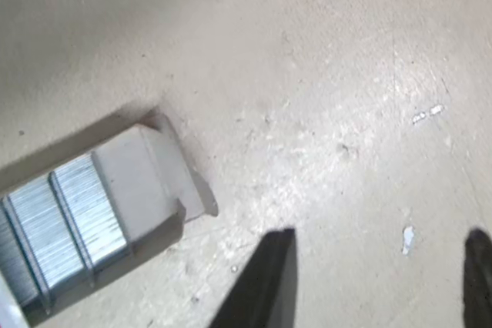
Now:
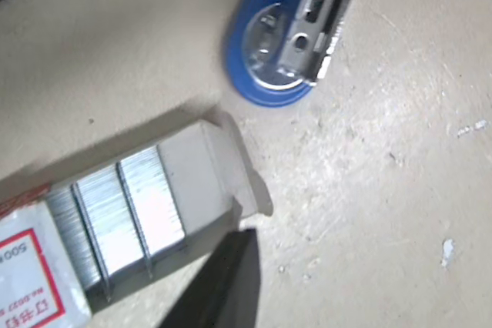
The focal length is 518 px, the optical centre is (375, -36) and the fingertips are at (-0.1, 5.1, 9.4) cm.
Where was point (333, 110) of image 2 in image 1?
[280, 105]
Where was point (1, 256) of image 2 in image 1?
out of view
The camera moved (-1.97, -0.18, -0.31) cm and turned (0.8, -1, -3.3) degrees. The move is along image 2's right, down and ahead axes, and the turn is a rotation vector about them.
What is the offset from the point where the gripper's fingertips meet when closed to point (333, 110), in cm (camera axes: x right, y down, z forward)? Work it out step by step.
Same point in image 1: (280, 105)
Lens distortion: small
With the camera's turn undone = (280, 105) rotated by (-0.8, 1, 3.3) degrees = (281, 107)
Parallax in x = 281 − 333 = -52 px
Pixels from centre = 281 − 375 = -94 px
Depth = (focal length × move right − pixels from centre × move ahead) ÷ parallax = (518 × (-1.97) − (-94) × (-0.31)) ÷ (-52) = (-1020.46 − 29.14) ÷ (-52) = -1049.6 ÷ (-52) = 20.2 cm
Right of the camera ≈ -1.6 cm
Down from the camera ≈ 5.3 cm
Offset = (right, down, depth) − fingertips = (-1.6, 5.3, 20.2) − (-0.1, 5.1, 9.4) = (-1.5, 0.2, 10.8) cm
Between the fingers? no
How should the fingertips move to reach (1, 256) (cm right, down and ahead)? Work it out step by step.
Same point in image 1: out of view, so can't triangulate
Depth by eye ≈ 14.7 cm
Right of the camera ≈ -10.6 cm
Down from the camera ≈ 7.8 cm
Offset = (right, down, depth) − fingertips = (-10.6, 7.8, 14.7) − (-0.1, 5.1, 9.4) = (-10.5, 2.7, 5.3) cm
Between the fingers? no
